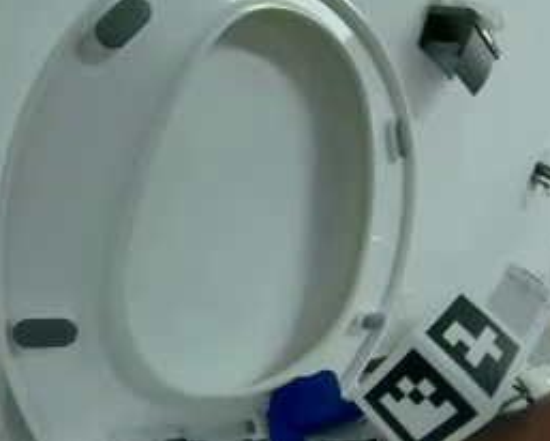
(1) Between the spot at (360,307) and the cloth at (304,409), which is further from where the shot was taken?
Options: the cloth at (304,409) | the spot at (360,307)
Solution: the spot at (360,307)
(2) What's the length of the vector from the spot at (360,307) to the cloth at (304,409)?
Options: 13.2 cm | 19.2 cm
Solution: 13.2 cm
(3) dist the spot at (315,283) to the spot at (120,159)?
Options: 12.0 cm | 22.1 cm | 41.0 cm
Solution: 22.1 cm
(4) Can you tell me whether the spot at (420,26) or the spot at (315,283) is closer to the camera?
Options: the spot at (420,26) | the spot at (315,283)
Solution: the spot at (315,283)
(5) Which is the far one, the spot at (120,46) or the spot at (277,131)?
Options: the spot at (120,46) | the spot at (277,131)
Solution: the spot at (277,131)
